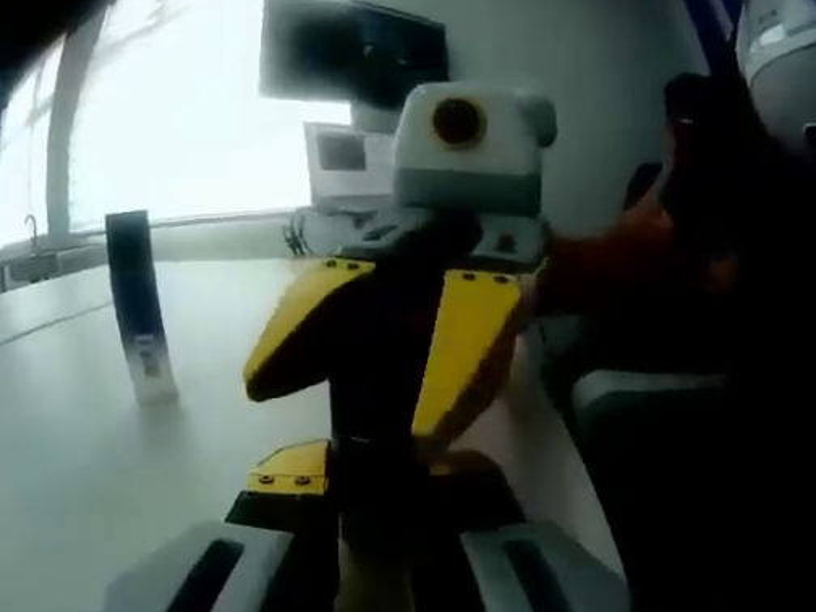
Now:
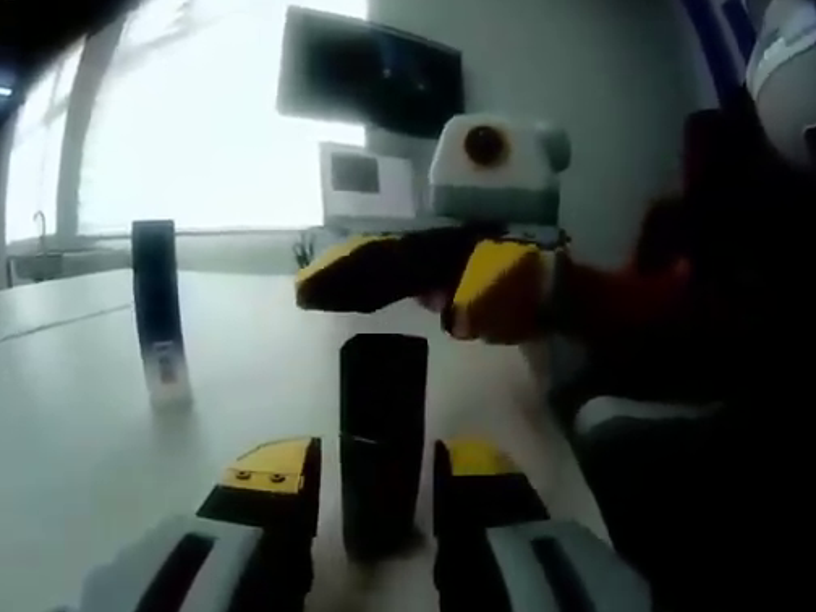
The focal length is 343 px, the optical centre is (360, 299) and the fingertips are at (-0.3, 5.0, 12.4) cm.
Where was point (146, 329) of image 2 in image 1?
[126, 324]
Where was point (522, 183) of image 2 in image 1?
[500, 161]
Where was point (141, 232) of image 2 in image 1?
[115, 225]
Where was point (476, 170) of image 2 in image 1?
[449, 150]
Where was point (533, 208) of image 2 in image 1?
[514, 192]
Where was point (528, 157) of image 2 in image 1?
[507, 131]
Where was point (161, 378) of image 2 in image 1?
[144, 372]
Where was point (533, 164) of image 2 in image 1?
[512, 138]
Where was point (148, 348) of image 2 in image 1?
[130, 343]
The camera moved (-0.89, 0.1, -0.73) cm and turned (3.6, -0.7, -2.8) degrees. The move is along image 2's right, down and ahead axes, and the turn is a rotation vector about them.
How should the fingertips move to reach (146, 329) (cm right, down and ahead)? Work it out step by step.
Same point in image 1: (126, 324)
Lens distortion: too large to triangulate
Depth by eye: about 18.9 cm
Right of the camera: about -13.8 cm
Down from the camera: about 1.9 cm
Offset = (right, down, depth) - fingertips = (-13.8, 1.9, 18.9) - (-0.3, 5.0, 12.4) = (-13.5, -3.1, 6.5) cm
Would the fingertips close on that exact spot? no
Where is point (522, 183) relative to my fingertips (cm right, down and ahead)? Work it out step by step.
Same point in image 1: (500, 161)
Lens distortion: too large to triangulate
Depth by eye: about 17.3 cm
Right of the camera: about 9.3 cm
Down from the camera: about -6.6 cm
Offset = (right, down, depth) - fingertips = (9.3, -6.6, 17.3) - (-0.3, 5.0, 12.4) = (9.6, -11.6, 4.9) cm
Would the fingertips close on that exact spot? no
